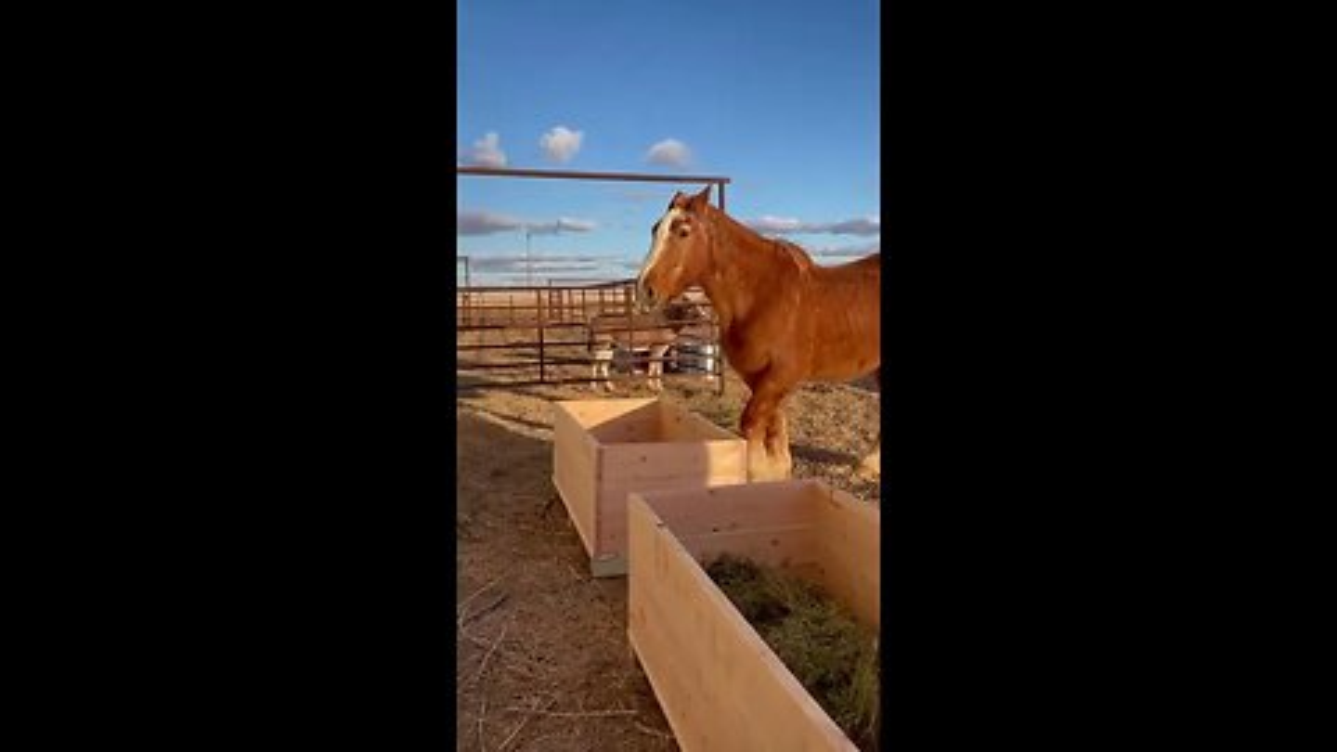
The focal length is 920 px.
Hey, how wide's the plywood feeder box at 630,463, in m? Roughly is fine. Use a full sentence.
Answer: The span of the plywood feeder box at 630,463 from edge to edge is 0.9 m.
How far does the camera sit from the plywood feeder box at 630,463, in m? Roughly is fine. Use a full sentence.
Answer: Relative to the camera, the plywood feeder box at 630,463 sits at a depth of 4.4 m.
